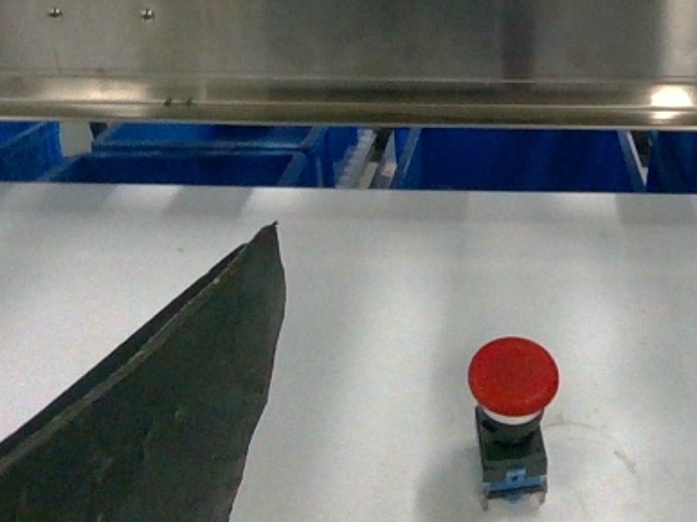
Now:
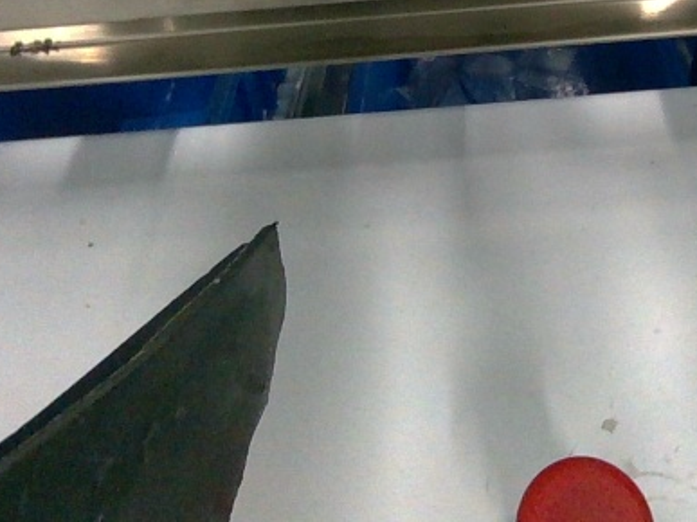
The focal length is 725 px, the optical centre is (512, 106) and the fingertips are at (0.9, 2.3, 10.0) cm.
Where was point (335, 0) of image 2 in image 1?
[390, 79]
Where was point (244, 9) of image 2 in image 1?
[327, 79]
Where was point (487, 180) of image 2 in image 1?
[478, 236]
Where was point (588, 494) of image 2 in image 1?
[513, 357]
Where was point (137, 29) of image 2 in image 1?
[253, 87]
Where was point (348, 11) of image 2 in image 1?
[397, 93]
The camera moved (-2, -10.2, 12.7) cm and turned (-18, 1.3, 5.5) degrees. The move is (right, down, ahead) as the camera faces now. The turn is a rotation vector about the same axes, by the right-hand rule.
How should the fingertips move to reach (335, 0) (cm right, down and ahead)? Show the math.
Same point in image 1: (390, 79)
Lens distortion: small
Without the rotation = (390, 79) rotated by (18, -1.3, -5.5) degrees = (351, -146)
Parallax in y = -146 − 0 = -146 px
Pixels from centre = -146 − 106 = -252 px
Depth = (focal length × move down − pixels from centre × move ahead) ÷ parallax = (725 × (-10.2) − (-252) × 12.7) ÷ (-146) = (-7395 − (-3200.4)) ÷ (-146) = -4194.6 ÷ (-146) = 28.7 cm
Right of the camera = (x − centre x) × depth ÷ focal length = (335 − 512) × 28.7 ÷ 725 = -7.0 cm
Down from the camera = (y − centre y) × depth ÷ focal length = (0 − 106) × 28.7 ÷ 725 = -4.2 cm
Offset = (right, down, depth) − fingertips = (-7.0, -4.2, 28.7) − (0.9, 2.3, 10.0) = (-7.9, -6.5, 18.7) cm
Is that point where the fingertips would close? no
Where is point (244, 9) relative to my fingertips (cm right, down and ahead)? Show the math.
Same point in image 1: (327, 79)
Lens distortion: small
Without the rotation = (327, 79) rotated by (18, -1.3, -5.5) degrees = (284, -140)
Parallax in y = -140 − 9 = -149 px
Pixels from centre = -140 − 106 = -246 px
Depth = (focal length × move down − pixels from centre × move ahead) ÷ parallax = (725 × (-10.2) − (-246) × 12.7) ÷ (-149) = (-7395 − (-3124.2)) ÷ (-149) = -4270.8 ÷ (-149) = 28.7 cm
Right of the camera = (x − centre x) × depth ÷ focal length = (244 − 512) × 28.7 ÷ 725 = -10.6 cm
Down from the camera = (y − centre y) × depth ÷ focal length = (9 − 106) × 28.7 ÷ 725 = -3.8 cm
Offset = (right, down, depth) − fingertips = (-10.6, -3.8, 28.7) − (0.9, 2.3, 10.0) = (-11.5, -6.1, 18.7) cm
Is that point where the fingertips would close? no
